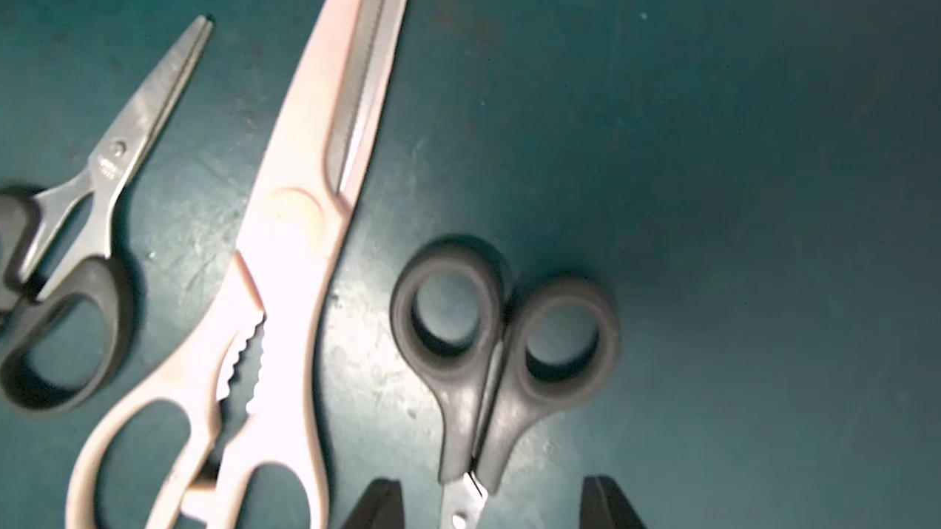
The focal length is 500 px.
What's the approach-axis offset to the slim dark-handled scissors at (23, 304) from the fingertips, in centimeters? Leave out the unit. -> 5.6
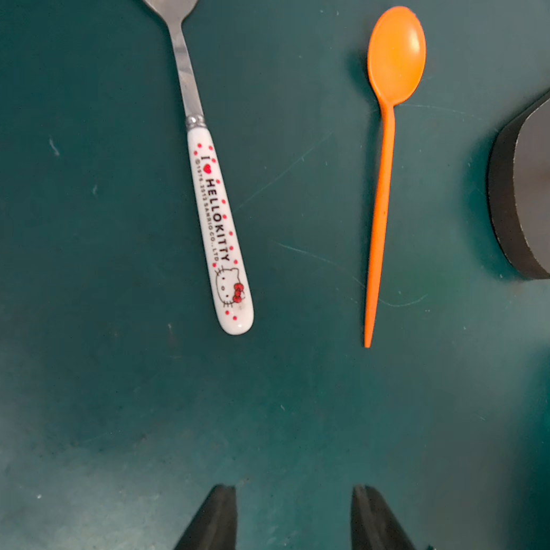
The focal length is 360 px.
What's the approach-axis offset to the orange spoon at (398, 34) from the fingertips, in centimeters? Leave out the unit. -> 17.4
